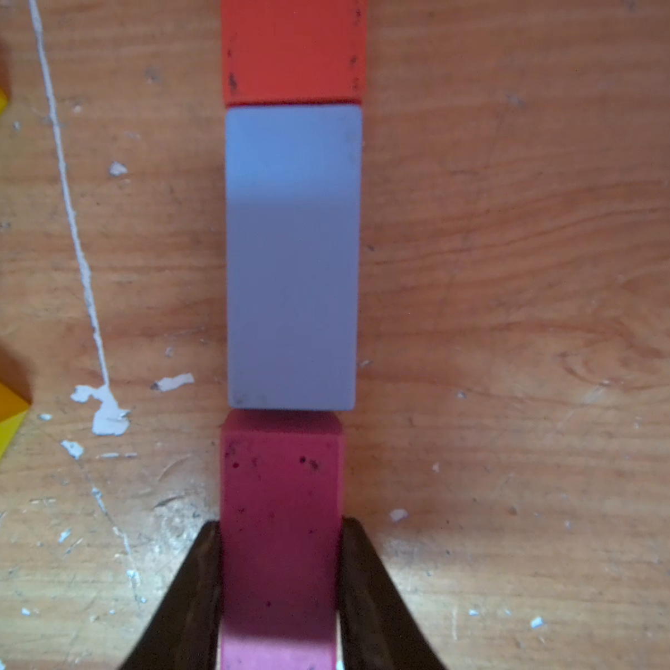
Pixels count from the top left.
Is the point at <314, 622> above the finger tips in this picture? no
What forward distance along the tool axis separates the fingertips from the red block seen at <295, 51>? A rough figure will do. 1 inch
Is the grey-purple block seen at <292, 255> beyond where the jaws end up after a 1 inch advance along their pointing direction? no
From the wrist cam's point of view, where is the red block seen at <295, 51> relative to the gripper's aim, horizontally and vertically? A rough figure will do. right: 0 inches and up: 4 inches
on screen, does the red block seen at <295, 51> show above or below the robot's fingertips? above
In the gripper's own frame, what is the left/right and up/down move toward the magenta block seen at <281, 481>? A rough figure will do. left: 0 inches and up: 1 inch
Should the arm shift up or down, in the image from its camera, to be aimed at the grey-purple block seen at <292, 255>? up
